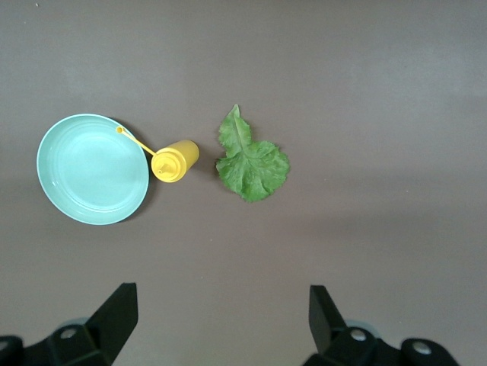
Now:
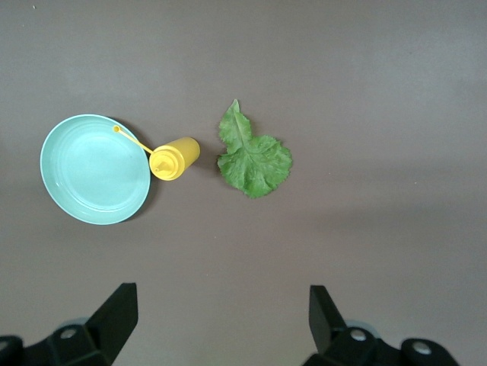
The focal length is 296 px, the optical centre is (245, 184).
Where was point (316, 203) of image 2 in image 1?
[312, 209]
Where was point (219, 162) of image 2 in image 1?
[218, 166]
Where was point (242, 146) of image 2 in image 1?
[241, 150]
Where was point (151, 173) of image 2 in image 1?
[152, 174]
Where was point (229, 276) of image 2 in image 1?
[223, 279]
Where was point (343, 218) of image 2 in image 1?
[337, 224]
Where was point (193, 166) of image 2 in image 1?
[192, 169]
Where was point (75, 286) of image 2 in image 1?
[67, 286]
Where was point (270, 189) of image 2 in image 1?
[267, 194]
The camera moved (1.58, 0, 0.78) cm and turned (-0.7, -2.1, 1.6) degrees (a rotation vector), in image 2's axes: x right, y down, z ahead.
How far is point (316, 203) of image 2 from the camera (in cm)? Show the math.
Match in image 1: (312, 209)
Lens distortion: small
Corrected for the turn = (312, 209) rotated by (0.7, 2.1, -1.6) degrees = (324, 204)
Disparity in x = 324 − 316 = 8 px, too small to triangulate
Depth by eye ≈ 54.0 cm
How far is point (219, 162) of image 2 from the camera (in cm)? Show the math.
Match in image 1: (218, 166)
Lens distortion: small
Corrected for the turn = (218, 166) rotated by (0.7, 2.1, -1.6) degrees = (228, 163)
Disparity in x = 228 − 219 = 9 px, too small to triangulate
Depth by eye ≈ 52.0 cm
